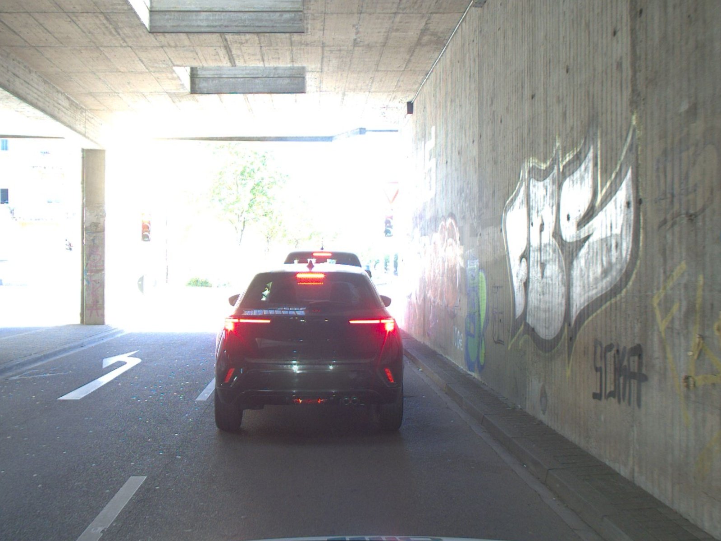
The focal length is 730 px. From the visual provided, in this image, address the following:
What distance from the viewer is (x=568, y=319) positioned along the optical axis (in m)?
6.35

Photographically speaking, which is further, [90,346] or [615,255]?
[90,346]

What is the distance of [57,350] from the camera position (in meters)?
12.5

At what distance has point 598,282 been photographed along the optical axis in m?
5.73

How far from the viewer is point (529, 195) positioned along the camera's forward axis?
754 centimetres

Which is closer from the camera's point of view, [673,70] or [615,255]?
[673,70]

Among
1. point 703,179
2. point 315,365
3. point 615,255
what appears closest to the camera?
point 703,179

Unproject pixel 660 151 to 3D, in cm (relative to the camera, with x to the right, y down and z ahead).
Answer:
(193, -73, 470)

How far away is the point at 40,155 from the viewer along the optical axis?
47.6 metres

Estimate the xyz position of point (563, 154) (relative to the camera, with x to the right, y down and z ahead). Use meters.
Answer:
(1.80, -0.98, 6.49)

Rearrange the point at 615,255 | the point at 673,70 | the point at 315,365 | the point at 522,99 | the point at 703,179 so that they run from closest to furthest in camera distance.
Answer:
the point at 703,179, the point at 673,70, the point at 615,255, the point at 315,365, the point at 522,99

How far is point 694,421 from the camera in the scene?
14.2 feet

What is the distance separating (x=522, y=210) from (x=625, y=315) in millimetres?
2706

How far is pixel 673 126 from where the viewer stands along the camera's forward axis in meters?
4.56

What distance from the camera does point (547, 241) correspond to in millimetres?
6906

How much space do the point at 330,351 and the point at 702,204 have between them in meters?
3.23

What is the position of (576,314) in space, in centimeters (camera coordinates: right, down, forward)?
(183, 35, 619)

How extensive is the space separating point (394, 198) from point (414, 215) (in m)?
6.28

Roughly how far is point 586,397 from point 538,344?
4.24 feet

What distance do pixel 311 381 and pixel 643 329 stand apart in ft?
9.01

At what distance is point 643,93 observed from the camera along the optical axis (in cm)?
493

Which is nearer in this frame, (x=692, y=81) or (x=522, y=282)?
(x=692, y=81)

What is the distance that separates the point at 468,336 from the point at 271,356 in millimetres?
4605
